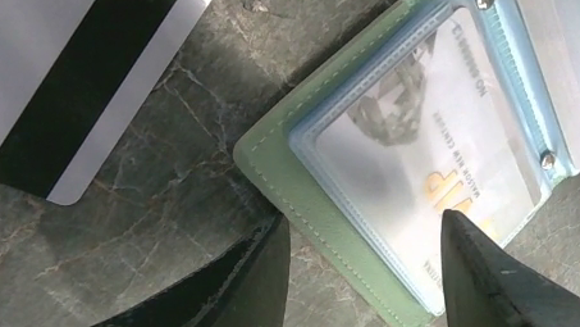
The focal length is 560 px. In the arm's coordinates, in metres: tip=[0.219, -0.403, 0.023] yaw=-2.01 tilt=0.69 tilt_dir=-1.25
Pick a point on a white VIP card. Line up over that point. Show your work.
White VIP card: at (415, 151)
Going straight down, the gripper lands at: (356, 218)
Gap right in the picture ~ 0.018 m
Gap up in the picture ~ 0.015 m
Picture right, in the arm's axes = (cos(yaw), sin(yaw)) = (cos(-2.01), sin(-2.01)) = (-0.425, -0.905)
Picture up, in the arm's axes = (-sin(yaw), cos(yaw)) = (0.905, -0.425)
Move = gap right * picture right + gap up * picture up = 0.018 * (-0.425, -0.905) + 0.015 * (0.905, -0.425) = (0.006, -0.023) m
New position = tip + move = (0.219, -0.403) + (0.006, -0.023) = (0.225, -0.426) m
Length of the move = sqrt(0.006**2 + (-0.023)**2) = 0.024 m
Already lined up (within 0.02 m)? 0.024 >= 0.02, so no
